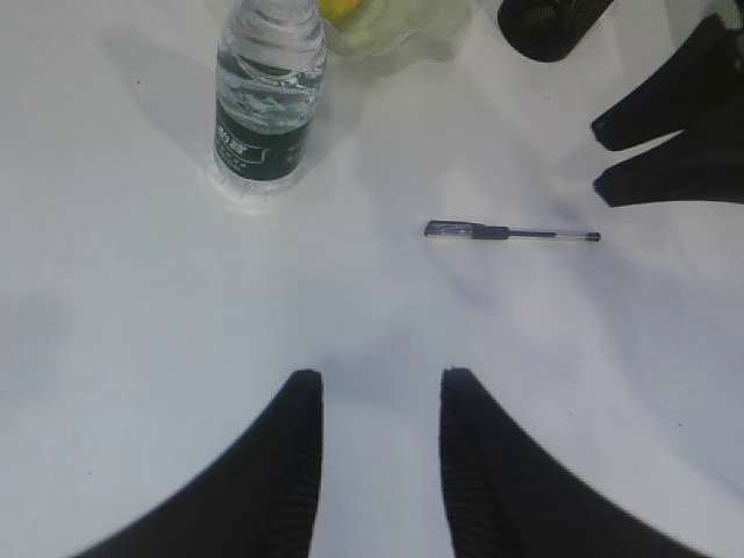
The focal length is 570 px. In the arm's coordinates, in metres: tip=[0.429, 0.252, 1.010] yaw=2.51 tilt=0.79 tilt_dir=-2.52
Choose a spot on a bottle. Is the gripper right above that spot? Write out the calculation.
Bottle: pixel (272, 43)
Spot straight below the gripper: (251, 459)
Offset right in the image ≈ -0.021 m (as if seen from straight overhead; perspective puts the point's pixel right of the landing spot)
Offset up in the image ≈ 0.183 m
Image right, in the arm's axes = (cos(yaw), sin(yaw)) = (cos(2.51), sin(2.51)) = (-0.807, 0.590)
Image up, in the arm's axes = (-sin(yaw), cos(yaw)) = (-0.590, -0.807)
Move = offset right · image right + offset up · image up = -0.021 · (-0.807, 0.590) + 0.183 · (-0.590, -0.807) = (-0.091, -0.160) m
Target = tip + move = (0.429, 0.252) + (-0.091, -0.160) = (0.338, 0.092) m
Distance to move = √((-0.091)² + (-0.160)²) = 0.184 m
Lined up (within 0.02 m)? 0.184 ≥ 0.02, so no
